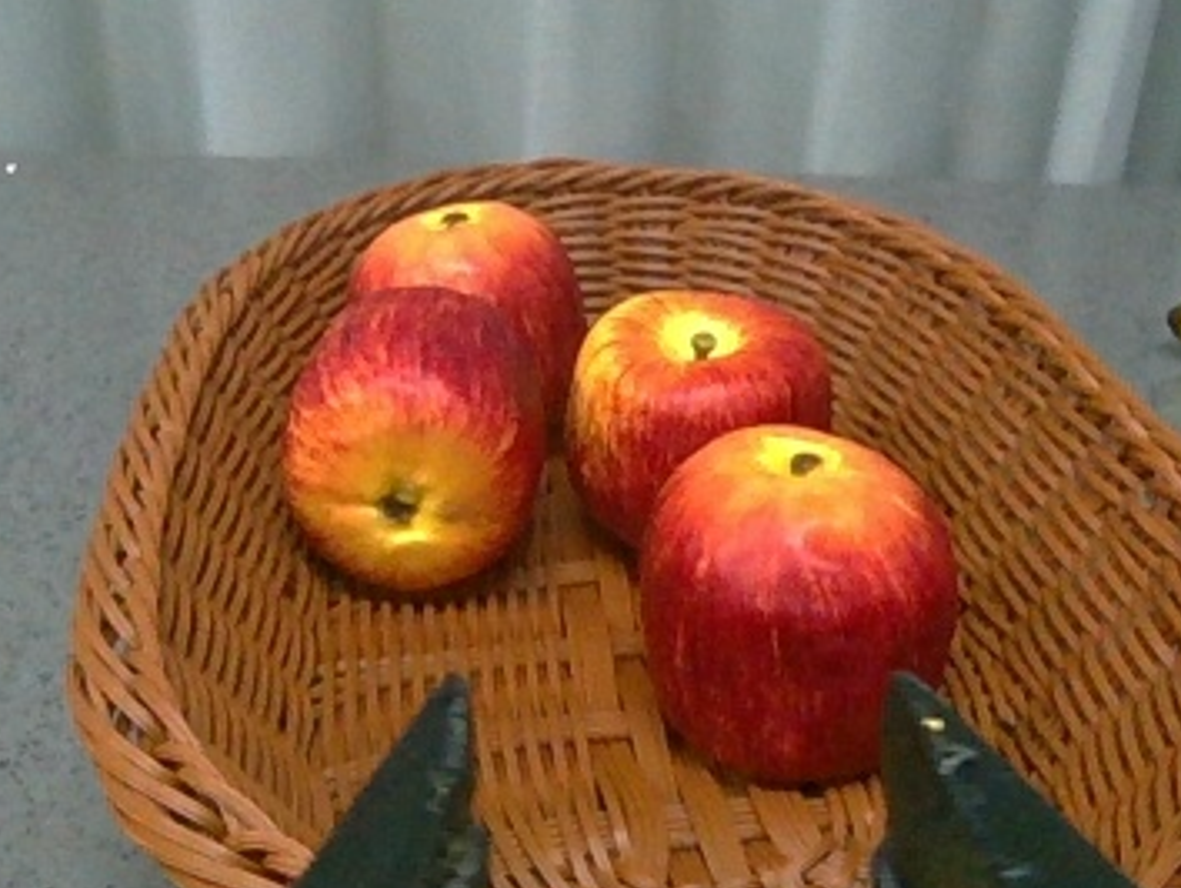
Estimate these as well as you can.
1. Report the depth value at the red-and-yellow apple at pixel [795, 562].
~259 mm
2. Not the length, the width: how wide is the red-and-yellow apple at pixel [795, 562]?
~65 mm
3. What's the depth of the red-yellow streaked apple at pixel [678, 365] in this frame?
~330 mm
